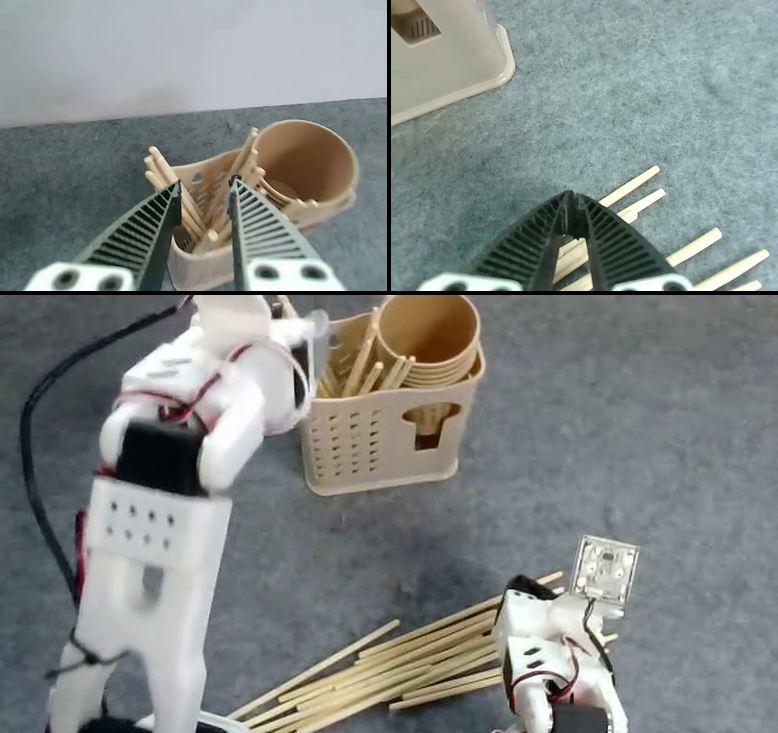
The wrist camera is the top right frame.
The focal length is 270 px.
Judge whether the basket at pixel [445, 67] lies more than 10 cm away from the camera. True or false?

true

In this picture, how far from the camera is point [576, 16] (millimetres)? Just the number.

240

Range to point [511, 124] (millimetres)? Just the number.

200

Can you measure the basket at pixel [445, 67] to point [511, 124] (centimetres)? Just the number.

5.9

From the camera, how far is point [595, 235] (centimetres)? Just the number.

9.5

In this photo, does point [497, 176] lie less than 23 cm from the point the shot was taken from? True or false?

true

